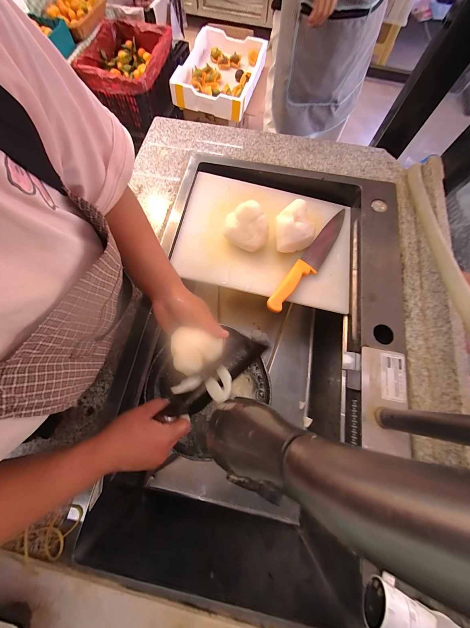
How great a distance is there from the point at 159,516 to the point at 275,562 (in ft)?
0.695

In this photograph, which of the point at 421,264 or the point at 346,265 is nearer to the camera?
the point at 421,264

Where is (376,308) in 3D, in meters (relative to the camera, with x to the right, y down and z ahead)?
(0.247, -0.015, 0.434)

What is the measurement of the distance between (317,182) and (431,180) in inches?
8.18

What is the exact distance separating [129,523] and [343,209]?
0.735 m

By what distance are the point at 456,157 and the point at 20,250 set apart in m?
0.666

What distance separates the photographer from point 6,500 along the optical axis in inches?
10.00

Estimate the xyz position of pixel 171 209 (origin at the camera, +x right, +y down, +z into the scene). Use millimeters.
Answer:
(-139, -231, 510)

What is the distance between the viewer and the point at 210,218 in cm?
51.5

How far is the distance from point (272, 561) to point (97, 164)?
62.9 cm

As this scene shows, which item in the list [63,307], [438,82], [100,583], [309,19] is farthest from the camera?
[309,19]

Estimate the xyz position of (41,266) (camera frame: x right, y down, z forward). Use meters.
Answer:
(-0.159, -0.041, 0.194)

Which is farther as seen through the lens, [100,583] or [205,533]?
[205,533]

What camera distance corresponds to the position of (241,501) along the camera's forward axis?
554 mm

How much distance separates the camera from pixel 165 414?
331mm

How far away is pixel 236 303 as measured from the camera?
70.6 centimetres

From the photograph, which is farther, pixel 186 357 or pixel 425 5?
pixel 425 5

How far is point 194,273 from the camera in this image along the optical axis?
1.568 ft

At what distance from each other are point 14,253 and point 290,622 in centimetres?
49.8

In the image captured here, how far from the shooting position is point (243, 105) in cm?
118.2

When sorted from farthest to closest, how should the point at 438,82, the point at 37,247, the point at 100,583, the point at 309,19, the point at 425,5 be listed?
the point at 425,5 → the point at 309,19 → the point at 438,82 → the point at 100,583 → the point at 37,247

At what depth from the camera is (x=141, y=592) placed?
32.2 cm

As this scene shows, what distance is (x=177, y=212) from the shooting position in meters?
0.513
